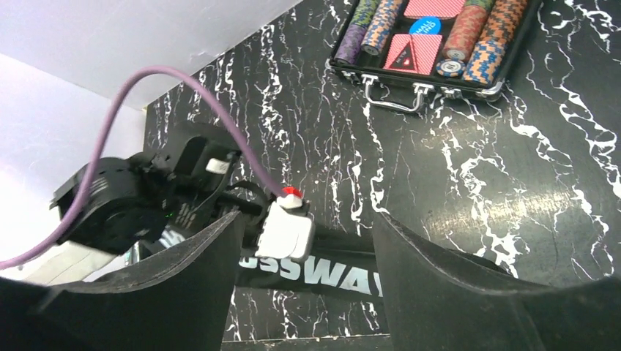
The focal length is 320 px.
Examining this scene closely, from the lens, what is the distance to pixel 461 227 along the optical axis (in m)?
0.42

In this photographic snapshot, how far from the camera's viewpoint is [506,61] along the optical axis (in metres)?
0.41

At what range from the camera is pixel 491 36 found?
0.42 meters

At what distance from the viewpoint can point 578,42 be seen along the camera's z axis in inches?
15.87

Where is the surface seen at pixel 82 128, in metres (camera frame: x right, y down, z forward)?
(-0.650, -0.144, 0.890)

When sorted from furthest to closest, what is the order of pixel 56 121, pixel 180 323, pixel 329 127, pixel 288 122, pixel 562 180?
1. pixel 56 121
2. pixel 288 122
3. pixel 329 127
4. pixel 562 180
5. pixel 180 323

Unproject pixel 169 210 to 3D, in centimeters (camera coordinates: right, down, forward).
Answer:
(-13.9, 3.2, 31.1)

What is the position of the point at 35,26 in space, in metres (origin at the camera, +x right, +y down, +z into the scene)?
(-0.638, -0.353, 0.726)

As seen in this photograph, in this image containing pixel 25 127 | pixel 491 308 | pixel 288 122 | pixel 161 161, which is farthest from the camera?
pixel 25 127

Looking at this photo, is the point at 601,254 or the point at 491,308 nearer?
the point at 491,308

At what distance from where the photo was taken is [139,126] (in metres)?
1.02

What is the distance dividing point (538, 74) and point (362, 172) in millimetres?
276

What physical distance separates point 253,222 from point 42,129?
2.599 ft

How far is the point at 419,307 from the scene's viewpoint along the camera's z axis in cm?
8.7

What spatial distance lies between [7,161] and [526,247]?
40.90 inches

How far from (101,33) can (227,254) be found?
0.89 metres

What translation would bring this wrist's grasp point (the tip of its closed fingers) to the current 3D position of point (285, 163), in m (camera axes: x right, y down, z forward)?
(-0.049, -0.050, 0.479)

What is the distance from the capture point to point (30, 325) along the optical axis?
4.1 cm

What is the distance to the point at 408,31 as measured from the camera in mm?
529

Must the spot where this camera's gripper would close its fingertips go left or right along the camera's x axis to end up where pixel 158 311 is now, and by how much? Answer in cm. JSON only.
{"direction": "left", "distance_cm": 3.1}

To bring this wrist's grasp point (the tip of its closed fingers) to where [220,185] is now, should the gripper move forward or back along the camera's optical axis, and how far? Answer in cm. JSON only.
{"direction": "forward", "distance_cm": 17.8}

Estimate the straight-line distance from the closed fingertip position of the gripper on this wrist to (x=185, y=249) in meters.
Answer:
0.06

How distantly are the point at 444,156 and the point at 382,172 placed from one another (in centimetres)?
9.7

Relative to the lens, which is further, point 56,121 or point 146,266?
point 56,121

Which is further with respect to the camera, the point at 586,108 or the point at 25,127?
the point at 25,127

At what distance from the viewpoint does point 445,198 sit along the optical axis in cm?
44.5

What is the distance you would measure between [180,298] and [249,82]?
73.5 cm
